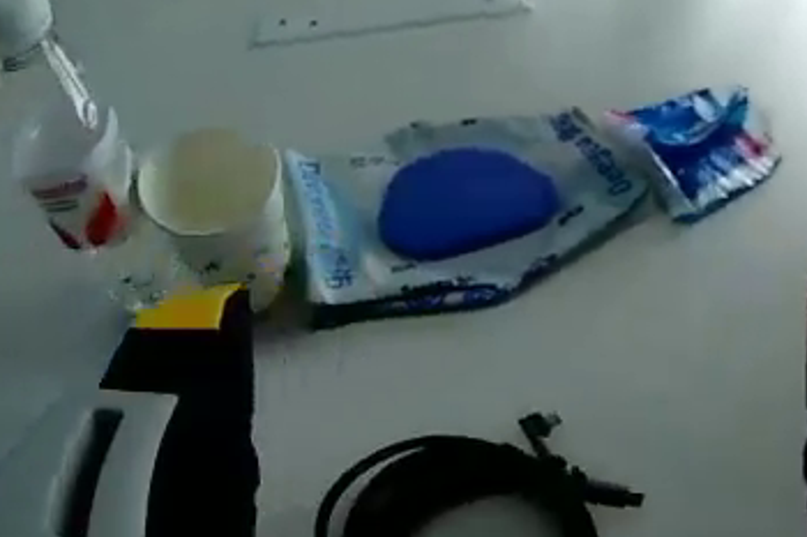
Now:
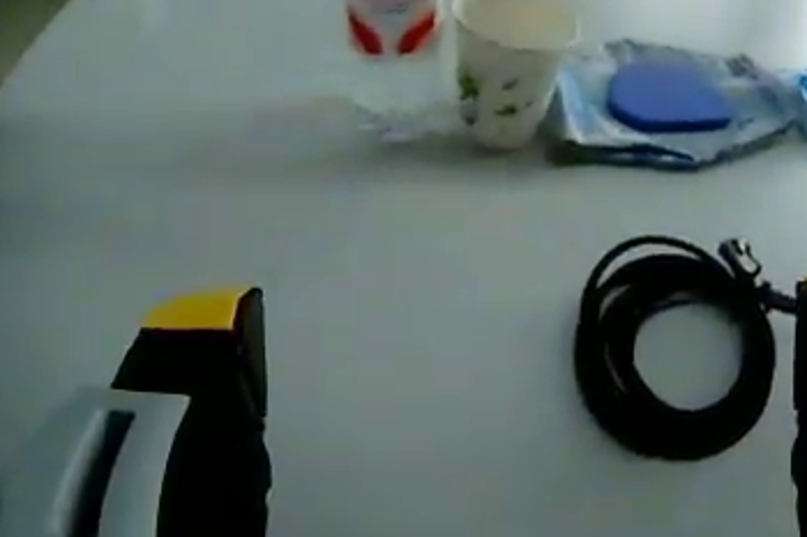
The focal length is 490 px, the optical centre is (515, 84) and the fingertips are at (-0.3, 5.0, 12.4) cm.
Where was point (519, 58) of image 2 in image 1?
[207, 242]
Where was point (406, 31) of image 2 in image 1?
[88, 224]
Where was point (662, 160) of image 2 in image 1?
[449, 300]
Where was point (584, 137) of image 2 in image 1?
[337, 293]
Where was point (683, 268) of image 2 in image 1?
[466, 460]
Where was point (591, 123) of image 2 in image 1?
[353, 266]
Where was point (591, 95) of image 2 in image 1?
[360, 218]
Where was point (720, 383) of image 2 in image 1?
out of view
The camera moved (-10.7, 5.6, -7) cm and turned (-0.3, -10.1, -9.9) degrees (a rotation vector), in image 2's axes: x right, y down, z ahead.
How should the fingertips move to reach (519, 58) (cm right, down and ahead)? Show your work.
Match in image 1: (207, 242)
Lens distortion: too large to triangulate
Depth ≈ 25.3 cm
Right of the camera = (x − centre x) × depth / focal length = (519 − 515) × 25.3 / 490 = 0.2 cm
Down from the camera = (y − centre y) × depth / focal length = (58 − 84) × 25.3 / 490 = -1.3 cm
From the fingertips = (right, down, depth) − fingertips = (0.2, -1.3, 25.3) − (-0.3, 5.0, 12.4) = (0.5, -6.3, 12.9) cm
Between the fingers? no
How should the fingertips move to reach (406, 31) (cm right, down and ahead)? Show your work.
Match in image 1: (88, 224)
Lens distortion: too large to triangulate
Depth ≈ 24.3 cm
Right of the camera = (x − centre x) × depth / focal length = (406 − 515) × 24.3 / 490 = -5.4 cm
Down from the camera = (y − centre y) × depth / focal length = (31 − 84) × 24.3 / 490 = -2.6 cm
From the fingertips = (right, down, depth) − fingertips = (-5.4, -2.6, 24.3) − (-0.3, 5.0, 12.4) = (-5.1, -7.6, 11.9) cm
Between the fingers? no
